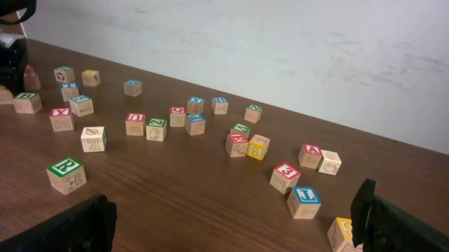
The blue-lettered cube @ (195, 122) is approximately 1.5 inches in width.
